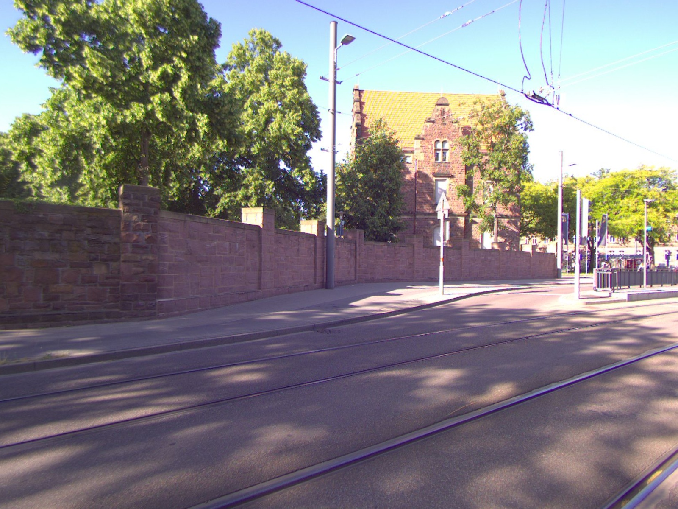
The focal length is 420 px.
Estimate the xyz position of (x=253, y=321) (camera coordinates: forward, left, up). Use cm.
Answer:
(882, 181, -136)

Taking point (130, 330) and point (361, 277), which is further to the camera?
point (361, 277)

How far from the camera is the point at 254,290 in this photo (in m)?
12.6

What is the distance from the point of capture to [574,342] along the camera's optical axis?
7640 mm

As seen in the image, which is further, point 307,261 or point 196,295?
point 307,261

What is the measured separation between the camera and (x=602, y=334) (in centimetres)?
864

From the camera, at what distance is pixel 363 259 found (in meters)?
21.9

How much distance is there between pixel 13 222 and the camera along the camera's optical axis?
25.4 feet

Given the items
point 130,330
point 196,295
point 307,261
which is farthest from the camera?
point 307,261

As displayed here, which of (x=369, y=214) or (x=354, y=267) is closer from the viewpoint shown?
(x=354, y=267)

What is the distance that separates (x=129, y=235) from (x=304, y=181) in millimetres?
25547

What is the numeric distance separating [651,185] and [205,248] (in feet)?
178

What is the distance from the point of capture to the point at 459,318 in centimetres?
1055

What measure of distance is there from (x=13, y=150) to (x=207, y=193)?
21624 millimetres

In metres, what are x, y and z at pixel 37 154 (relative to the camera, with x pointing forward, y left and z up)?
(14.32, 10.41, 3.32)

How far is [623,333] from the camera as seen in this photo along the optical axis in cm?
888

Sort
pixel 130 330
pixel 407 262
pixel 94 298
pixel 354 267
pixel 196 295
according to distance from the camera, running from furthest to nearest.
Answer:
pixel 407 262 > pixel 354 267 > pixel 196 295 > pixel 94 298 > pixel 130 330

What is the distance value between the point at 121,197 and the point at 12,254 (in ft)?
7.05

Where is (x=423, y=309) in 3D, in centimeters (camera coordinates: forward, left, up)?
(1222, -245, -155)

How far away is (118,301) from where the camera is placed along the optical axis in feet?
28.4

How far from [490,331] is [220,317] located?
5764 millimetres

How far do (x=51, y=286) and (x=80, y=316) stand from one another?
764 mm

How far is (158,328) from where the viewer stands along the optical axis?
7.76m
